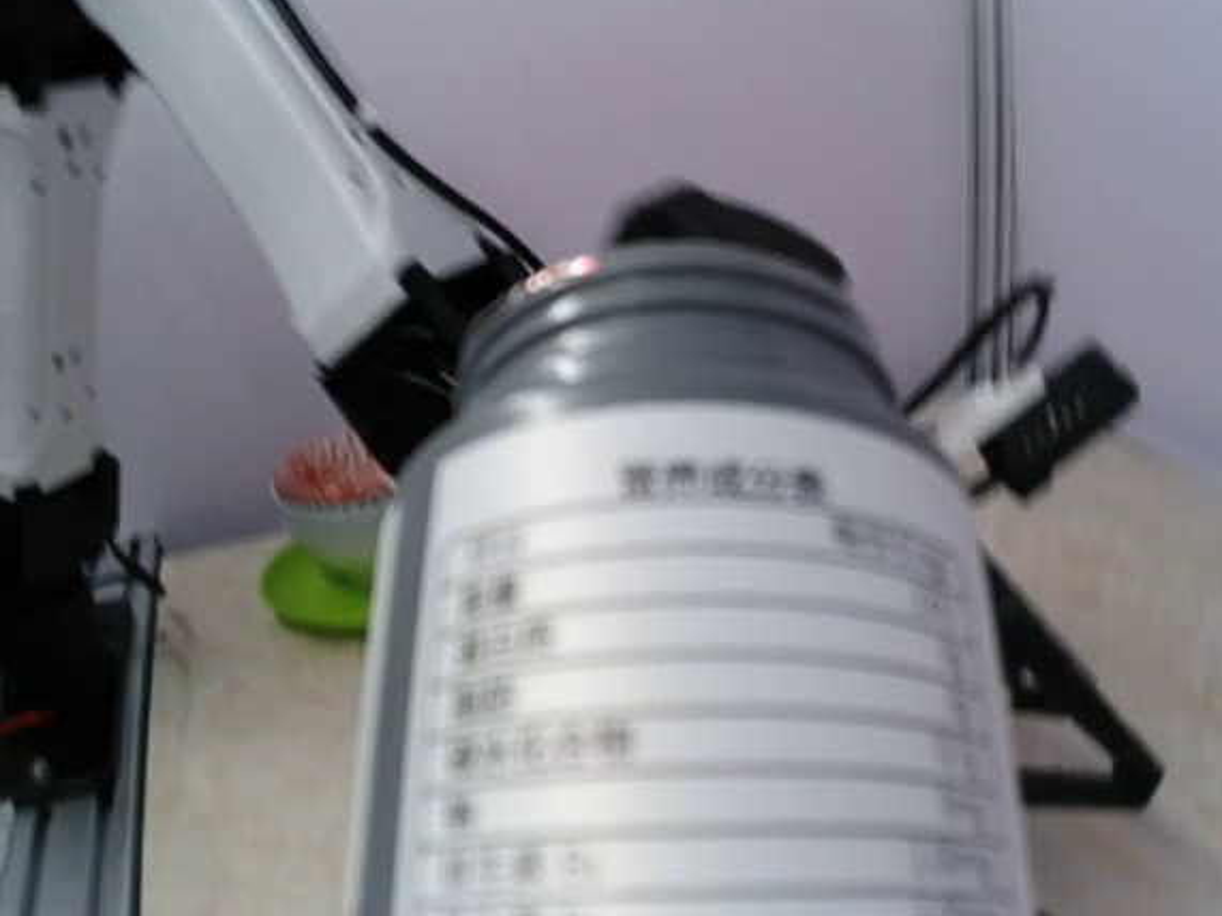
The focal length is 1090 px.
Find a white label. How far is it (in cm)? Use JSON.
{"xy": [707, 690], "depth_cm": 6.2}
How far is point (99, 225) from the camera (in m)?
0.457
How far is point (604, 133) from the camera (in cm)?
82.0
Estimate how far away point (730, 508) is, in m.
0.069
